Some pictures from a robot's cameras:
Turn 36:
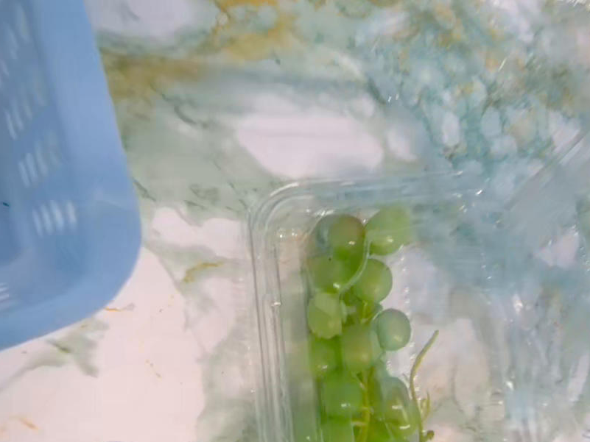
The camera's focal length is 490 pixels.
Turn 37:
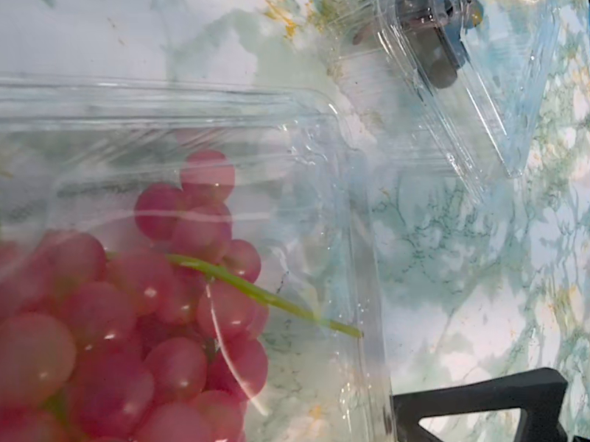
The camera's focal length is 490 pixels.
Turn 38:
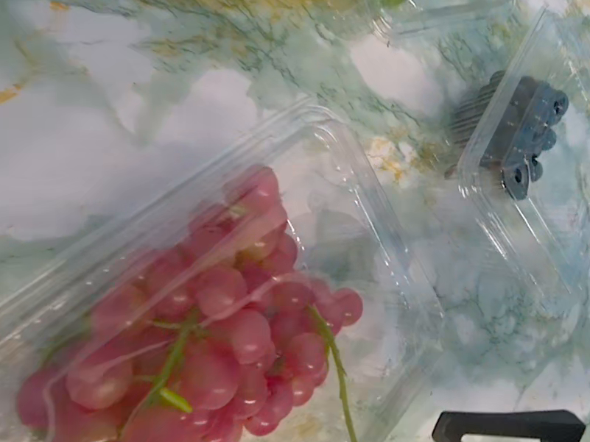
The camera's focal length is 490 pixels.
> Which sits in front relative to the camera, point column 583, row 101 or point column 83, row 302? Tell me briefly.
Point column 83, row 302, it seems.
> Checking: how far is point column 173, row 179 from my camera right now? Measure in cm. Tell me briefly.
Somewhere near 23.9cm.
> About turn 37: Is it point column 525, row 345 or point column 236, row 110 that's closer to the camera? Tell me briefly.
Going with point column 236, row 110.
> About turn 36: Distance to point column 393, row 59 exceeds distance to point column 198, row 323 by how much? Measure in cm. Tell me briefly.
6.7cm more distance.
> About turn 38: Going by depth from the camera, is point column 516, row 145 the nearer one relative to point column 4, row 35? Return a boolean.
false
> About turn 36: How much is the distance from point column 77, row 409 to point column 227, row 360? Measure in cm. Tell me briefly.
Around 5.7cm, point to point.
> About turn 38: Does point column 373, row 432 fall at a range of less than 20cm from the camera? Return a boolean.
false
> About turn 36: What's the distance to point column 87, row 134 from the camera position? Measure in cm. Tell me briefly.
Maybe 12.1cm.
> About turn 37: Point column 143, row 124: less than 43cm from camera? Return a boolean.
true
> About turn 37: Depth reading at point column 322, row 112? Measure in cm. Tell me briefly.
Approximately 25.5cm.
